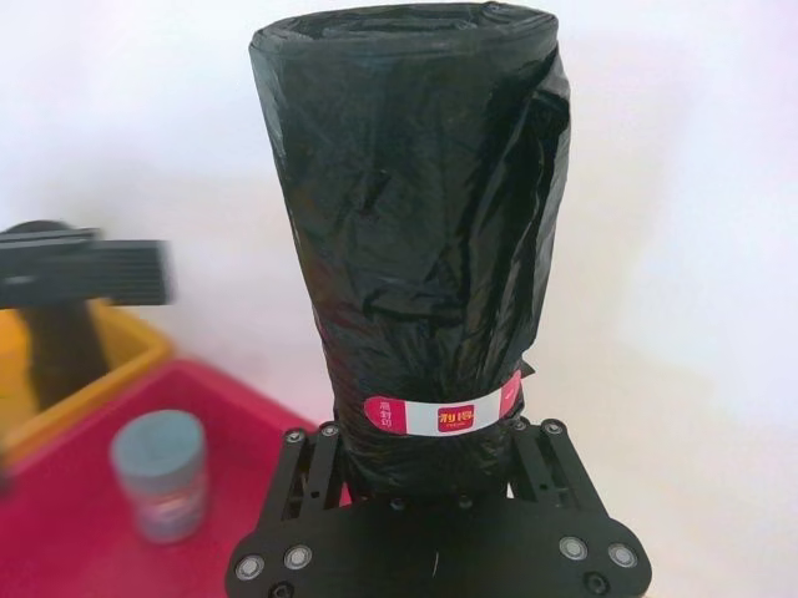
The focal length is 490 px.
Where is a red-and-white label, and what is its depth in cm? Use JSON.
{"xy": [397, 416], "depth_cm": 10.2}
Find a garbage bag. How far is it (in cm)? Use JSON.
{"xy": [419, 117], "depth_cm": 6.6}
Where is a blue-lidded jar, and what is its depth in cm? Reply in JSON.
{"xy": [158, 451], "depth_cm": 28.8}
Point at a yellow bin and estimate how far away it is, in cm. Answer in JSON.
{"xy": [134, 345], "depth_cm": 38.1}
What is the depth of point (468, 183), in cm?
7.2
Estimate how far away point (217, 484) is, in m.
0.358
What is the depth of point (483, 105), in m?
0.066
